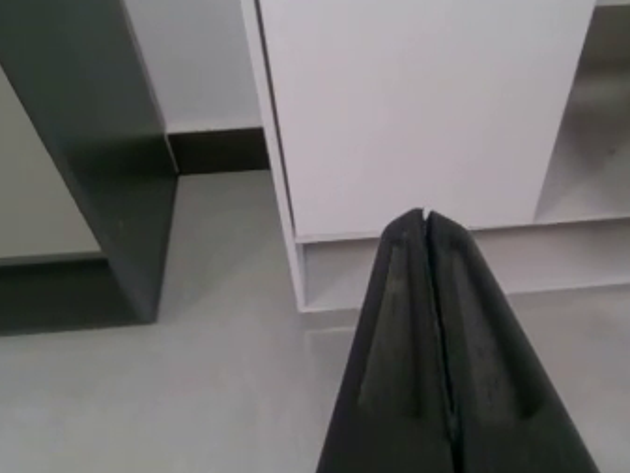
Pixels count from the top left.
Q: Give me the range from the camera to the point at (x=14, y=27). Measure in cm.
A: 47.9 centimeters
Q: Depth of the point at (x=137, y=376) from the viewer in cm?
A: 69.7 centimeters
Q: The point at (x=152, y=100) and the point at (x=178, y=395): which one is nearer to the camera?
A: The point at (x=178, y=395)
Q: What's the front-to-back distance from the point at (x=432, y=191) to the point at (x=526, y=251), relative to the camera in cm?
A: 15.1 centimeters
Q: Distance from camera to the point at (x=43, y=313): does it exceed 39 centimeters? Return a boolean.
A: True
